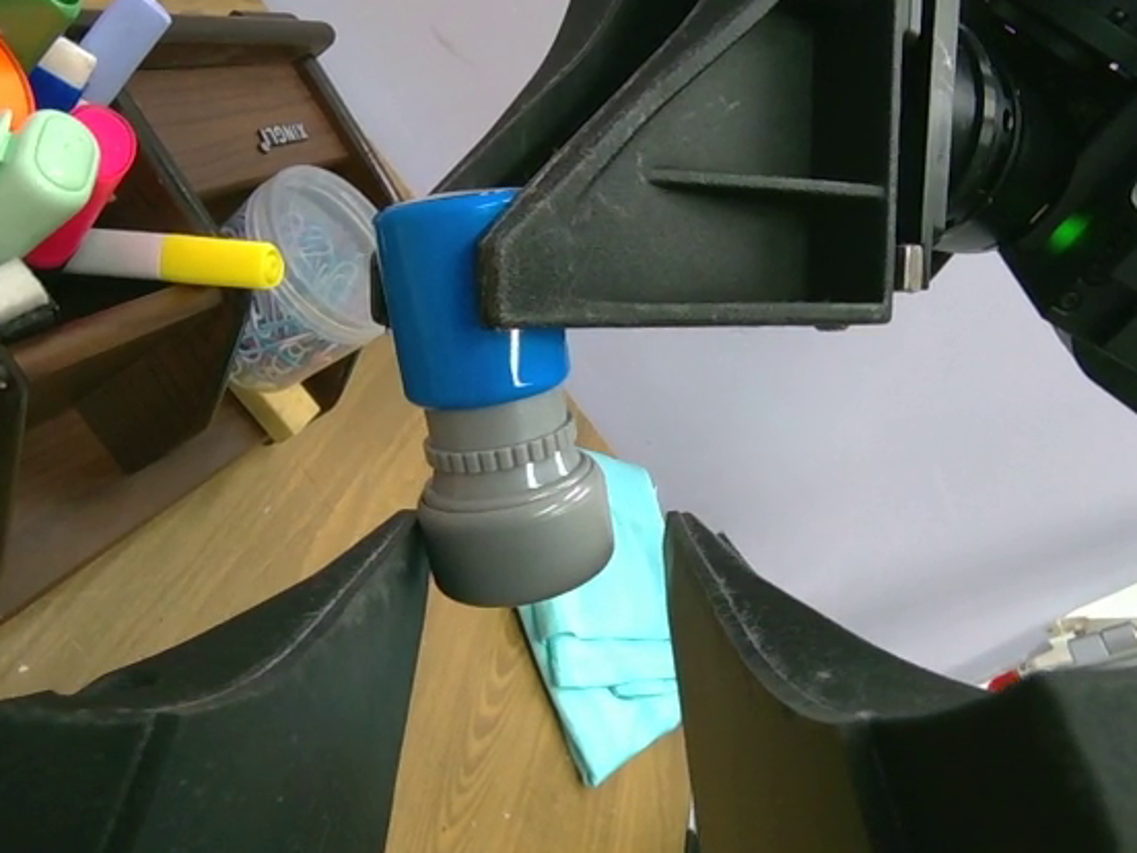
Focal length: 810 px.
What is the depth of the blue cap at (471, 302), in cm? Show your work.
Real span ~ 3.1 cm
Opposite edges: (449, 195), (493, 404)
Span in pixels = sqrt((493 - 449)**2 + (404 - 195)**2) = 214 px
Depth = focal length * real span / span in pixels = 810 * 3.1 / 214 = 11.7 cm
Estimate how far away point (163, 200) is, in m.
0.219
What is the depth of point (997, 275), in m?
0.609
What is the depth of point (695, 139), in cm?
13.5
